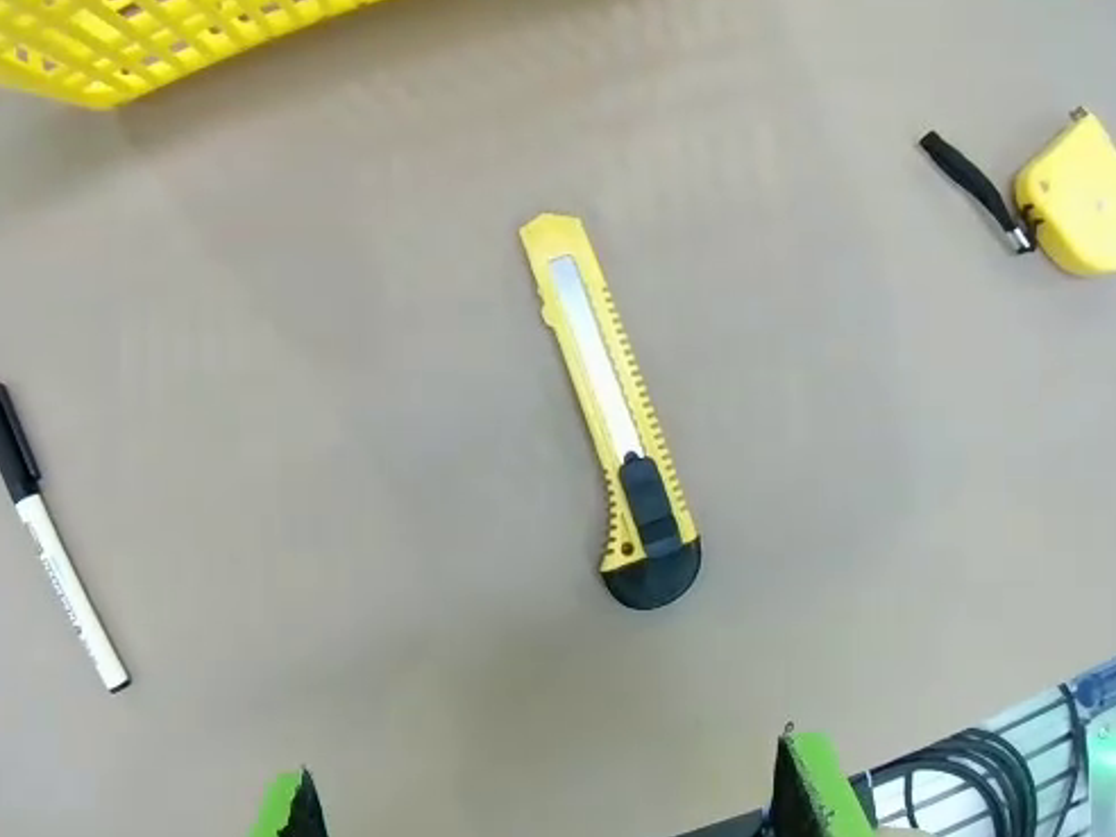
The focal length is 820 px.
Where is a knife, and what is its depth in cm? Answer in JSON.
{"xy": [613, 425], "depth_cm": 28.8}
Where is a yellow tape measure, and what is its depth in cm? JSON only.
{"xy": [1080, 189], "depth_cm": 24.9}
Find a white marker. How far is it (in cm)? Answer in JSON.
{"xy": [51, 568], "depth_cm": 30.8}
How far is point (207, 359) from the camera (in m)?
0.30
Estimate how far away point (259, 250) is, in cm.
29.0
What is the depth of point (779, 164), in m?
0.28
